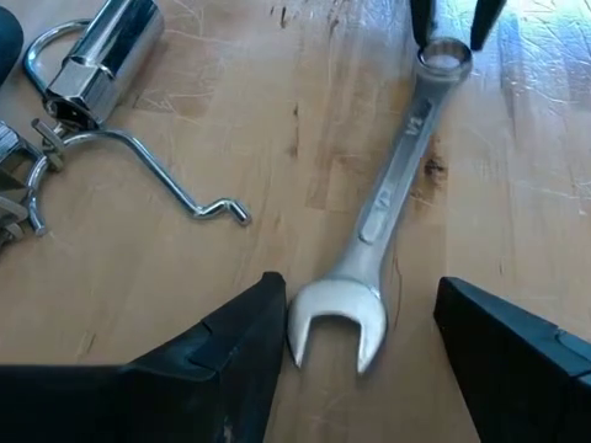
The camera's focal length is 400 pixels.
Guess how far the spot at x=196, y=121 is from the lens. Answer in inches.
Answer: ~5 inches
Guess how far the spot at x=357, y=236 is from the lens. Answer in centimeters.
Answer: ~11 centimeters
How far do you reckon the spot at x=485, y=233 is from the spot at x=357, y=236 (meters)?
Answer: ~0.04 meters
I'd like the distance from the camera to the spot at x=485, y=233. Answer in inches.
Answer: ~4 inches
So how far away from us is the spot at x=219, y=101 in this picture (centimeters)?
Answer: ~14 centimeters
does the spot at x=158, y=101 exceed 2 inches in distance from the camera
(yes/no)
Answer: yes
